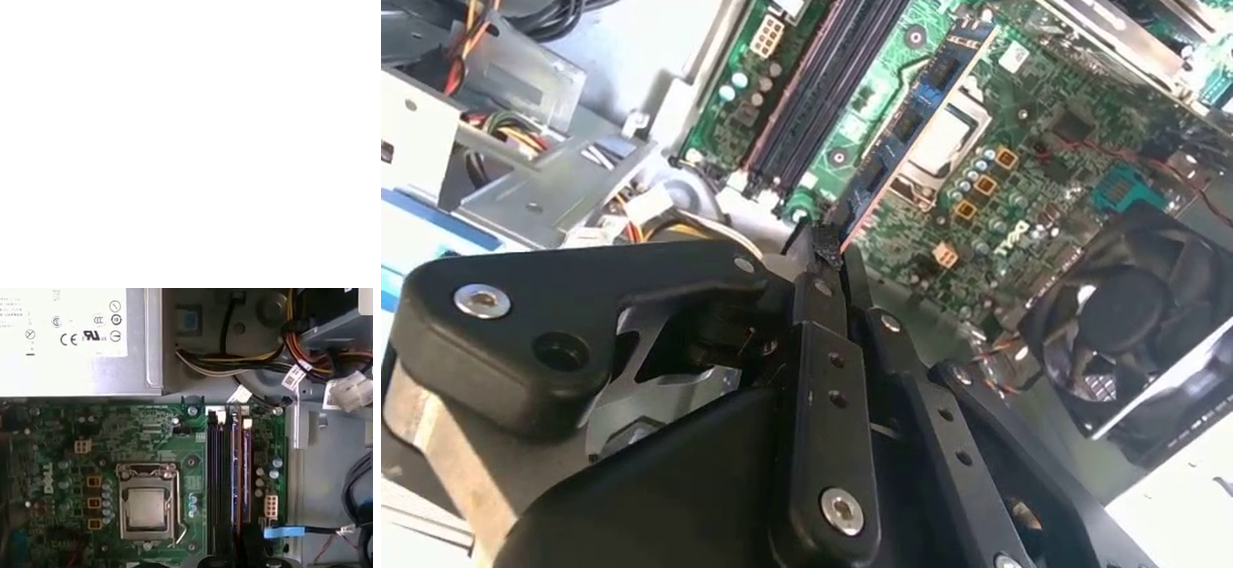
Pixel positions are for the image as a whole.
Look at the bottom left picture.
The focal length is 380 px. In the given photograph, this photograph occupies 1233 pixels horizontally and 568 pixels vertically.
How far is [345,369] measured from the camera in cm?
30.9

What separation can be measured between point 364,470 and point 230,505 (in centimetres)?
12.3

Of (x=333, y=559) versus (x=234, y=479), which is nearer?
(x=234, y=479)

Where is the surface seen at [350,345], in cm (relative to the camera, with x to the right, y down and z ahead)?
(13.0, -6.5, 29.4)

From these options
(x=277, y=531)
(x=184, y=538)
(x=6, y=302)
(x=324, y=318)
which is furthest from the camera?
(x=184, y=538)

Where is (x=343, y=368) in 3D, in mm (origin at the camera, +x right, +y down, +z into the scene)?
(130, -50, 308)

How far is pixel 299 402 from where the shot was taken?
326 millimetres

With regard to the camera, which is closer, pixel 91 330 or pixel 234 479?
pixel 91 330

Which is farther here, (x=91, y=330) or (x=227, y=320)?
(x=227, y=320)

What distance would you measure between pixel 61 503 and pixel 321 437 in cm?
23.5

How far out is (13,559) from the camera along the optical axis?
0.330 m

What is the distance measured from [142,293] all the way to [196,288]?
16.0cm

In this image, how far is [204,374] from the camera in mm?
329

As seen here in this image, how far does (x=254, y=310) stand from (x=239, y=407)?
8.4 cm

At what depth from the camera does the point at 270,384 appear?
331 millimetres

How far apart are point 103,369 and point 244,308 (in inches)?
7.27

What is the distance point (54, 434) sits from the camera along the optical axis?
329 mm

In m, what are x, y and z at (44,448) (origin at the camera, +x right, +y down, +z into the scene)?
(-0.119, 0.017, 0.330)

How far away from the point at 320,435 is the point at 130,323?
0.743 feet

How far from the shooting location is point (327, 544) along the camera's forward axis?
0.349m

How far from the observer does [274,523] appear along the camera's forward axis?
0.321 m

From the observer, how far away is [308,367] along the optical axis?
290mm

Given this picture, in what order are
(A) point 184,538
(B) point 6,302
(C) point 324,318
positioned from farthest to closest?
(A) point 184,538 → (C) point 324,318 → (B) point 6,302
